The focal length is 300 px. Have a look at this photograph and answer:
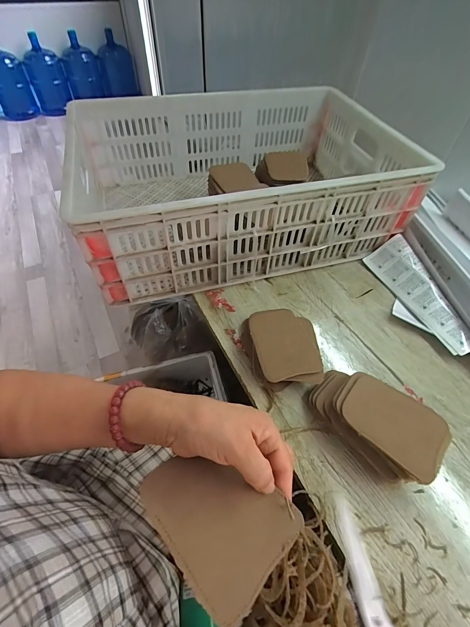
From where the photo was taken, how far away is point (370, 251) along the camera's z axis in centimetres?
64.2

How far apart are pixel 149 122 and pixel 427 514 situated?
853 millimetres

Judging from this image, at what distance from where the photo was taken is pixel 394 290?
585 mm

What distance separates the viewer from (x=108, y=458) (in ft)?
1.226

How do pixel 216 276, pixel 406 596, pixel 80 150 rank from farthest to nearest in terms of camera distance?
pixel 80 150, pixel 216 276, pixel 406 596

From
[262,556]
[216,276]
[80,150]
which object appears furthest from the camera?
[80,150]

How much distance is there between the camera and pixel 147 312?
0.938 meters

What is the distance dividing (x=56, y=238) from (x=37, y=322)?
61.1 centimetres

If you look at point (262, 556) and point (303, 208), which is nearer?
point (262, 556)

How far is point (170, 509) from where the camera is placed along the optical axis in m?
0.231

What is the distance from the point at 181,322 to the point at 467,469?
69.3 cm

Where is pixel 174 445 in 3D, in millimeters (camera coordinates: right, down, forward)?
(-50, 109, 249)

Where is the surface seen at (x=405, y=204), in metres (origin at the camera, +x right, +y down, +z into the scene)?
(0.316, -0.202, 0.560)

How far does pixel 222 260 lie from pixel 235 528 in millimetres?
395

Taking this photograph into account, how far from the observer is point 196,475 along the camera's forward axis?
0.253m

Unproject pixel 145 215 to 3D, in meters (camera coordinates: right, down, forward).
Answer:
(-0.120, -0.132, 0.407)

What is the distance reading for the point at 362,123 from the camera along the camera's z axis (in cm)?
67.7

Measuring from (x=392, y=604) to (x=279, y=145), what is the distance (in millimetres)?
928

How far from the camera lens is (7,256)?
1.593m

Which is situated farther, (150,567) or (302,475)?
(302,475)

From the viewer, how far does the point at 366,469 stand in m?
0.386

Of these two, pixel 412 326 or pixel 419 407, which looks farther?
pixel 412 326

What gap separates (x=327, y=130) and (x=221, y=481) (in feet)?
2.817
